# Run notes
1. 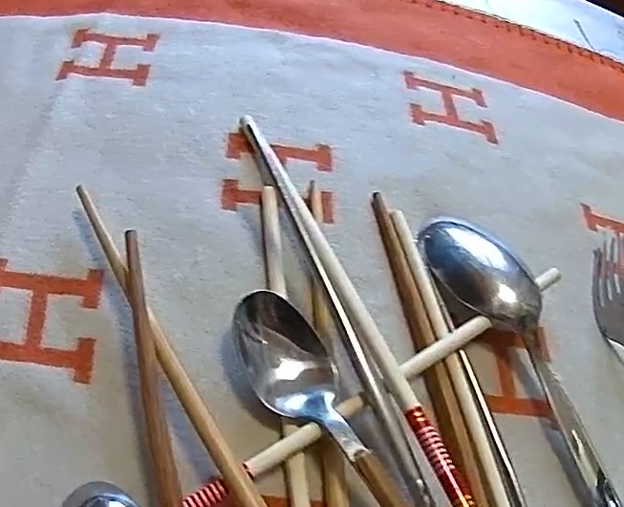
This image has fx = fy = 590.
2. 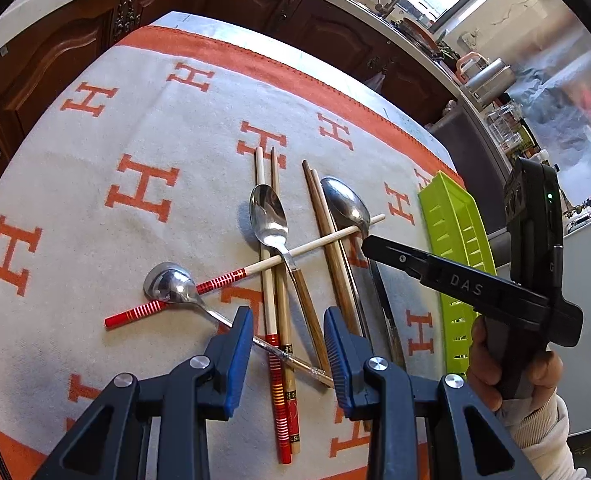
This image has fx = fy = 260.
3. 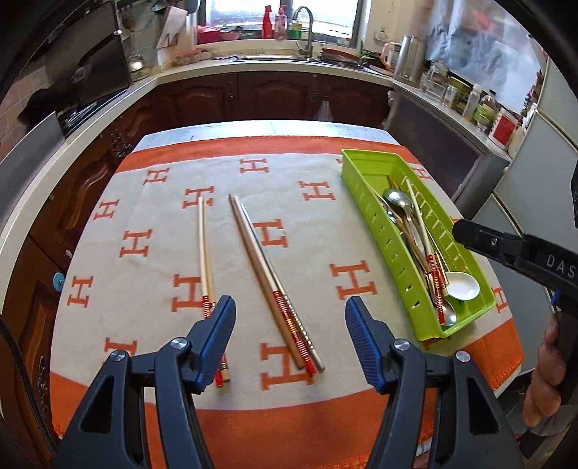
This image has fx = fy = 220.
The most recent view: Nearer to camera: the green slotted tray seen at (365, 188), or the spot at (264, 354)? the spot at (264, 354)
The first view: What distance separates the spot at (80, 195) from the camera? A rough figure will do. 21 centimeters
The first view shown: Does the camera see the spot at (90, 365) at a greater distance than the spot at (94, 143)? no
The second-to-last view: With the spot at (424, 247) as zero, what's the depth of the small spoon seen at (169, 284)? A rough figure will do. -15 centimeters
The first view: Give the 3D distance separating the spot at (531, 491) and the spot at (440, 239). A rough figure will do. 11 centimeters
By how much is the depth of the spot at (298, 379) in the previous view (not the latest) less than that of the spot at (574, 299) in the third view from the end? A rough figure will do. 9 centimeters
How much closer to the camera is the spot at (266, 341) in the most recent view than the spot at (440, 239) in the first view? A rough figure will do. 5 centimeters
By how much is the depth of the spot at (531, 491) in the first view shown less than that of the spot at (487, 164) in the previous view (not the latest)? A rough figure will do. 50 centimeters
